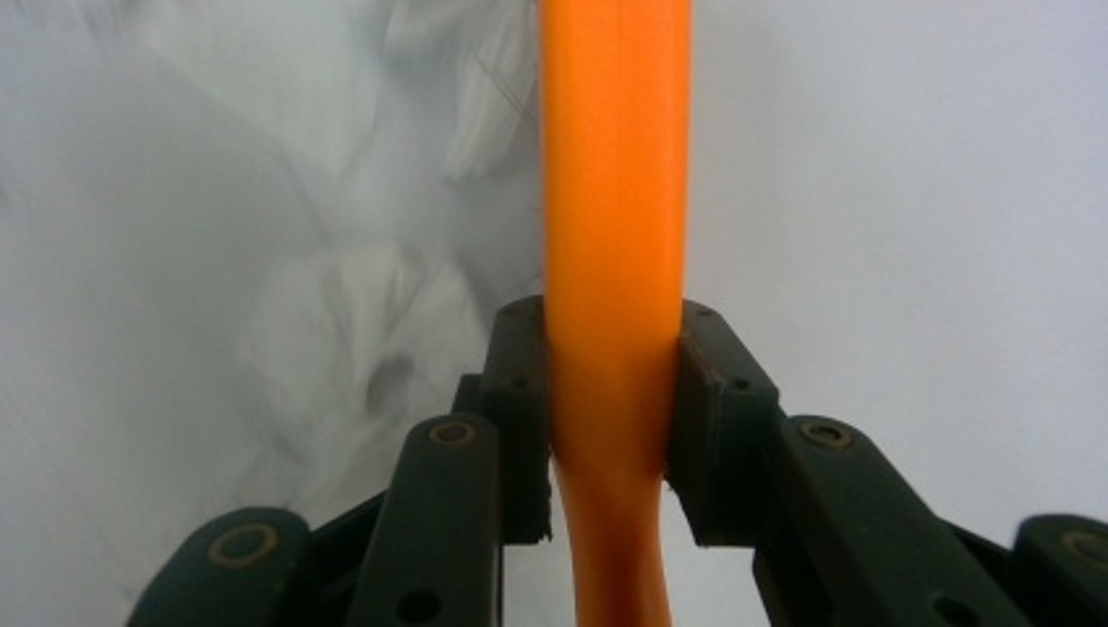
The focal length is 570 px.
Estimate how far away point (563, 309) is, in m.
0.088
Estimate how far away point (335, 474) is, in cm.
16.3
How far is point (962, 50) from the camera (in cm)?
19.1
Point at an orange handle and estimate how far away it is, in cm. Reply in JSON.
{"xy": [612, 84], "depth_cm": 7.9}
